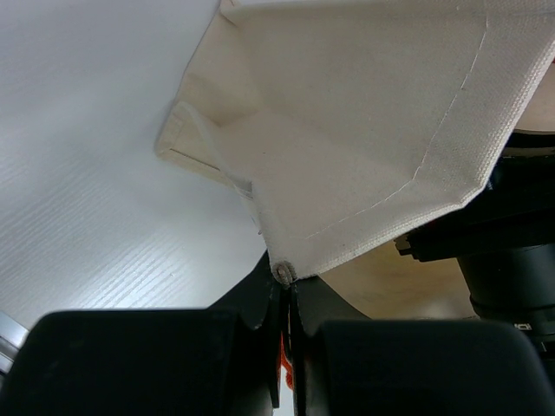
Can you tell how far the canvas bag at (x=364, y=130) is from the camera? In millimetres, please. Approximately 155mm
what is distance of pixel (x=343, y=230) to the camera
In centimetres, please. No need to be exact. Approximately 12cm
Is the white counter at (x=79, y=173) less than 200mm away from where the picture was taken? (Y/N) N
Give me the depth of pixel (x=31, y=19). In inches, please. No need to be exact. Approximately 9in
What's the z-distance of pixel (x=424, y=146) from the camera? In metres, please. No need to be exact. Approximately 0.13m
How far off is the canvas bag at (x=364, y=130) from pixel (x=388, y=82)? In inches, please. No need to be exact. Approximately 1in
